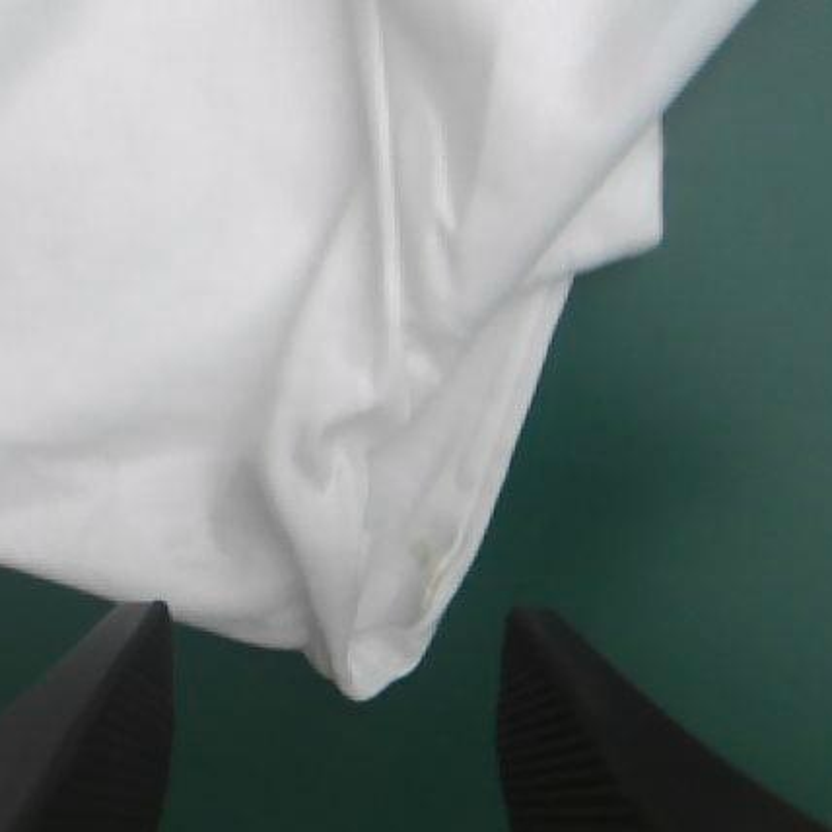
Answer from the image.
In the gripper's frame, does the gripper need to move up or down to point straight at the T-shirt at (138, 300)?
up
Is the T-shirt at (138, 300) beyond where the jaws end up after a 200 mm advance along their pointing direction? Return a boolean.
false
